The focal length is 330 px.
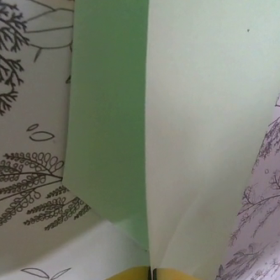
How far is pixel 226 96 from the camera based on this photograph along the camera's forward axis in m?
0.109

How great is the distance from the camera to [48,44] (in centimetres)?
7.2

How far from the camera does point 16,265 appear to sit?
90mm

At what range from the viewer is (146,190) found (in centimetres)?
9.2

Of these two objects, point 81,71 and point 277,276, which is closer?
point 81,71

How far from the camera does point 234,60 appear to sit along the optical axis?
10.5 cm

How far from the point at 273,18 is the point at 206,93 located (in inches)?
1.58

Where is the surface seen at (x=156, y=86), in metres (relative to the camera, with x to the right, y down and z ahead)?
(0.004, -0.014, 0.085)

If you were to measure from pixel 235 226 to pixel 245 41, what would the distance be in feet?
0.374

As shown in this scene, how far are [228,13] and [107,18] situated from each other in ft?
0.134

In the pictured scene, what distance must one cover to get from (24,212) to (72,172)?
0.016 meters

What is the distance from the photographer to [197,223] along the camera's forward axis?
0.122 metres

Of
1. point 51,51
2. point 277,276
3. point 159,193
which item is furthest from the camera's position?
point 277,276

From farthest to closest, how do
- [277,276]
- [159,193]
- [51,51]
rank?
[277,276], [159,193], [51,51]

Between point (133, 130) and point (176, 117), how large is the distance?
0.049 ft

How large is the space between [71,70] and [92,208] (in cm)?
4.4

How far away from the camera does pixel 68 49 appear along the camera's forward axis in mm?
75

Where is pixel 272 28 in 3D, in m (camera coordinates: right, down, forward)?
(0.046, -0.039, 0.115)

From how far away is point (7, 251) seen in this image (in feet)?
0.283

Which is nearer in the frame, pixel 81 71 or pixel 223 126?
pixel 81 71

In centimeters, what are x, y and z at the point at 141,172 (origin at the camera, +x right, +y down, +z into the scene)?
(0.0, 0.9, 8.9)

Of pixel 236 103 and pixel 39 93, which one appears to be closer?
pixel 39 93

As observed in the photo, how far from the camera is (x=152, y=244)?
0.318 feet
